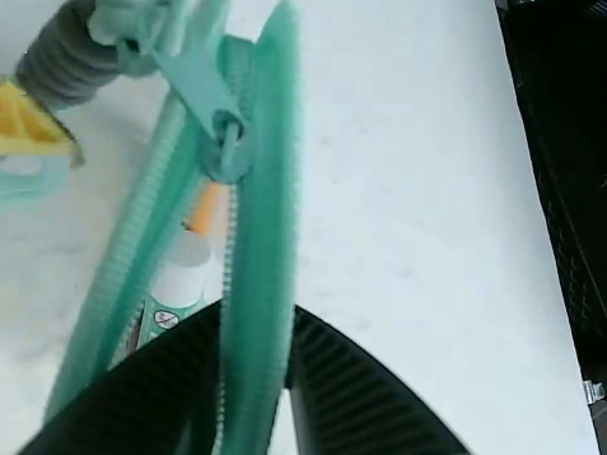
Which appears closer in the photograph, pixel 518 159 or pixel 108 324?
pixel 108 324

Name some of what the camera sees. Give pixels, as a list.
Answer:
- white labelled tube (172, 295)

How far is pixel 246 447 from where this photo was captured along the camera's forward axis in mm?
124

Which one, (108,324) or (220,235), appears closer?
(108,324)

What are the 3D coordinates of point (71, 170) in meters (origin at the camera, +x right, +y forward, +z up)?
(-0.114, 0.279, 0.028)

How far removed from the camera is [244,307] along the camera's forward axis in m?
0.122

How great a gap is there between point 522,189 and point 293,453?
0.916 feet

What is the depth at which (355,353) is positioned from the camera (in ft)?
0.386

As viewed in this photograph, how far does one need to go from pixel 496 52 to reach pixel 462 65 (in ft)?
0.147

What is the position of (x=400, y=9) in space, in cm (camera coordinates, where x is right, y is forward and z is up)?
(7.0, 41.5, 15.7)

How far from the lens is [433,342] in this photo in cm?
40.0

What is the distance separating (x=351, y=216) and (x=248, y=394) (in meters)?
0.258

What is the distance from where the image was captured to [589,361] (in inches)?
26.40

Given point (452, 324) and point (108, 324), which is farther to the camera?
point (452, 324)

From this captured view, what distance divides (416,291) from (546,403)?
159 mm

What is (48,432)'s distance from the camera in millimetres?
89

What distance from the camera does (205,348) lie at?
116mm

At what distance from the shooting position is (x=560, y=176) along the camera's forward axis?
2.064 feet
